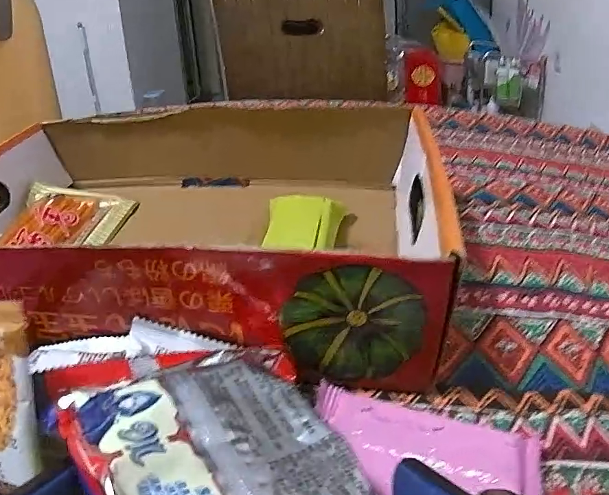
What's the depth to pixel (523, 430)?
[1] 0.20 m
[2] 0.36 m
Answer: [1] 0.20 m
Find the distance between pixel (598, 405) and the camera.
[1] 0.10 m
[2] 0.21 m
[3] 0.03 m
[4] 0.05 m
Answer: [2] 0.21 m
What's the camera depth reading for pixel (358, 419)?
[1] 0.18 m
[2] 0.38 m
Answer: [1] 0.18 m
Which lies at a shorter distance from the camera: pixel (191, 423) or pixel (582, 207)?
[1] pixel (582, 207)
[2] pixel (191, 423)
Answer: [2] pixel (191, 423)
I'd like to know which is nearer the camera: pixel (527, 484) or pixel (479, 294).
[1] pixel (527, 484)
[2] pixel (479, 294)
Answer: [1] pixel (527, 484)
